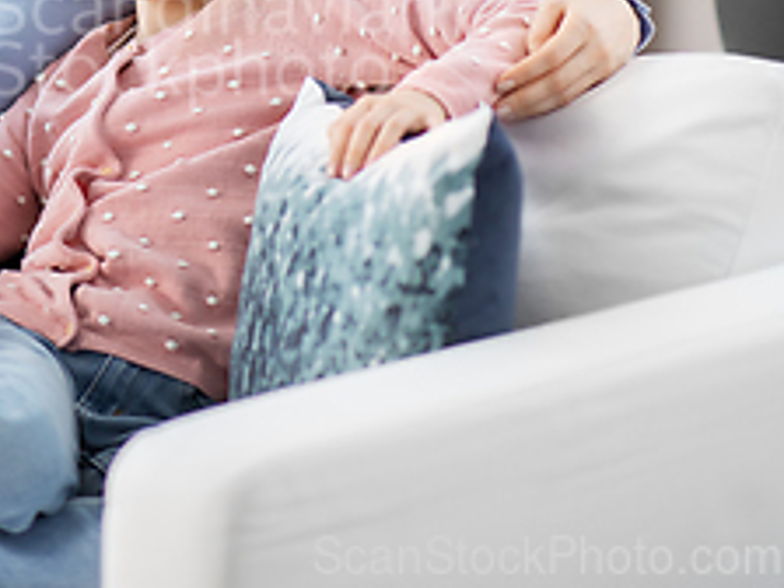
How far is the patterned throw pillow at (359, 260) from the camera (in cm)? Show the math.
Opposite edges: (311, 80), (311, 382)
Physical span ≈ 23.2 cm
Apparent span = 382 - 80 = 302 px
Focal length ≈ 4610 px
Distance from the camera = focal length * physical span / apparent span = 4610 * 23.2 / 302 = 354.1 cm
